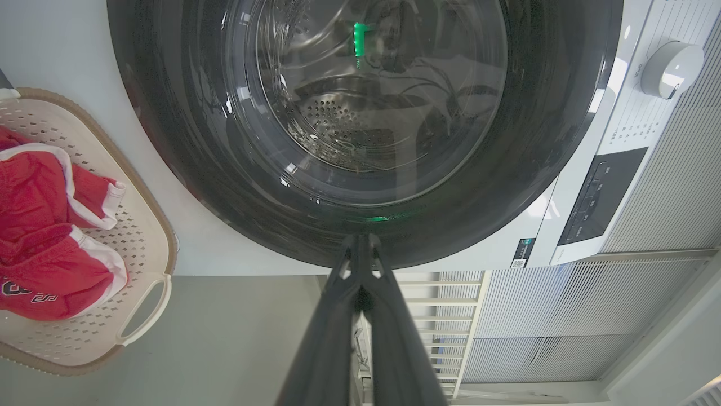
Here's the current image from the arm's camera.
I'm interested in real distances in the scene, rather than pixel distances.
Operator: How far does point x=361, y=225 sit from point x=480, y=176? A rough figure will do. Reply in plain English.
Robot: Best guess: 17cm.
Operator: Estimate how far from the lens point x=250, y=26 is. A rough figure will do. Reply in plain English.
Robot: That's 31cm.
Operator: distance camera point x=185, y=161
A rough figure will do. Reply in plain English.
Robot: I'd say 34cm.
Operator: What's the distance to point x=590, y=225 from the camera position? A rough figure will do. Reply in plain English.
Robot: About 42cm from the camera.
